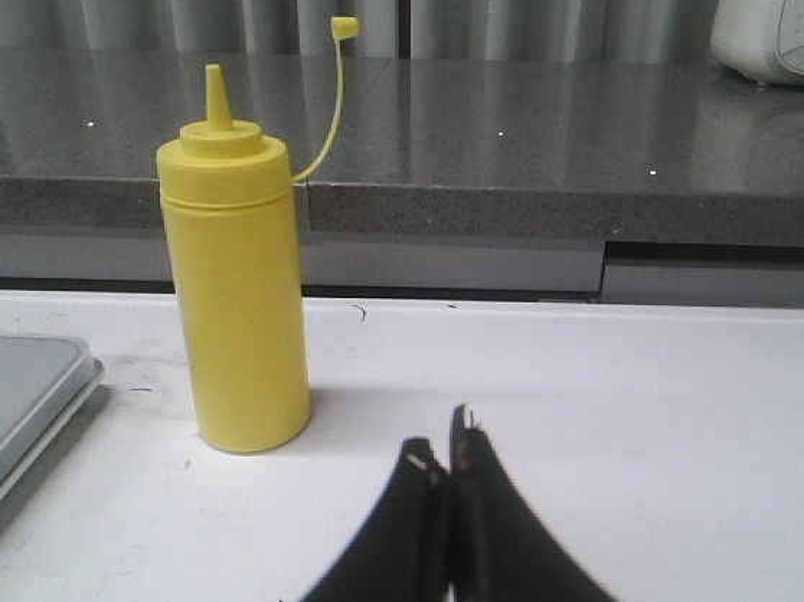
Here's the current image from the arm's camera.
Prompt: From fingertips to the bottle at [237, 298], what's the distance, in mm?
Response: ~249 mm.

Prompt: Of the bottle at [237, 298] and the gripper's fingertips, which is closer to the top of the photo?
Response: The bottle at [237, 298].

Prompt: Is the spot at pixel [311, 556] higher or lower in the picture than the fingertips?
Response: Lower.

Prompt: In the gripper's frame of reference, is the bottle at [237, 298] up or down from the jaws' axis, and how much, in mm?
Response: 51 mm down.

